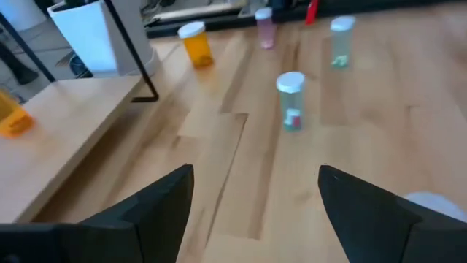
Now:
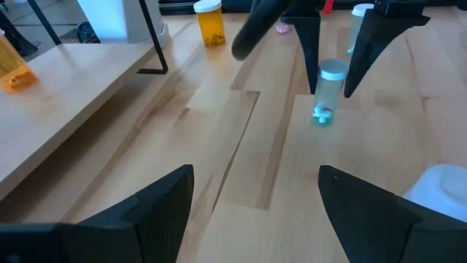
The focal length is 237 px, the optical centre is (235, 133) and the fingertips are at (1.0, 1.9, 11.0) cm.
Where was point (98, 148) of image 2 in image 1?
[96, 184]
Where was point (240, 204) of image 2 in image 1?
[232, 235]
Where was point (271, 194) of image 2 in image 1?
[262, 222]
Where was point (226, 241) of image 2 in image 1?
out of view
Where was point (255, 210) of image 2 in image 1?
[247, 239]
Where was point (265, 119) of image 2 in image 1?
[254, 142]
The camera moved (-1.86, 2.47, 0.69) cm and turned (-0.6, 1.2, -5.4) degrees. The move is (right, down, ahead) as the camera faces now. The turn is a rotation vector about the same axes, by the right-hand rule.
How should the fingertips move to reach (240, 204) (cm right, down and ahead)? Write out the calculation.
Same point in image 1: (232, 235)
Lens distortion: small
With the camera's turn undone = (232, 235) rotated by (0.6, -1.2, 5.4) degrees = (218, 231)
Parallax in y = 231 - 204 = 27 px
Pixels from centre = 231 - 133 = 98 px
Depth = (focal length · move down - pixels from centre · move ahead) / parallax = (237 · 2.47 - 98 · 0.69) / 27 = (585.39 - 67.62) / 27 = 517.77 / 27 = 19.2 cm
Right of the camera = (x - centre x) · depth / focal length = (240 - 235) · 19.2 / 237 = 0.4 cm
Down from the camera = (y - centre y) · depth / focal length = (204 - 133) · 19.2 / 237 = 5.8 cm
From the fingertips = (right, down, depth) - fingertips = (0.4, 5.8, 19.2) - (1.0, 1.9, 11.0) = (-0.6, 3.9, 8.2) cm
Between the fingers? no
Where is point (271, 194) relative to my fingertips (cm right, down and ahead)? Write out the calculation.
Same point in image 1: (262, 222)
Lens distortion: small
With the camera's turn undone = (262, 222) rotated by (0.6, -1.2, 5.4) degrees = (249, 221)
Parallax in y = 221 - 194 = 27 px
Pixels from centre = 221 - 133 = 88 px
Depth = (focal length · move down - pixels from centre · move ahead) / parallax = (237 · 2.47 - 88 · 0.69) / 27 = (585.39 - 60.72) / 27 = 524.67 / 27 = 19.4 cm
Right of the camera = (x - centre x) · depth / focal length = (271 - 235) · 19.4 / 237 = 2.9 cm
Down from the camera = (y - centre y) · depth / focal length = (194 - 133) · 19.4 / 237 = 5.0 cm
From the fingertips = (right, down, depth) - fingertips = (2.9, 5.0, 19.4) - (1.0, 1.9, 11.0) = (1.9, 3.1, 8.4) cm
Between the fingers? no
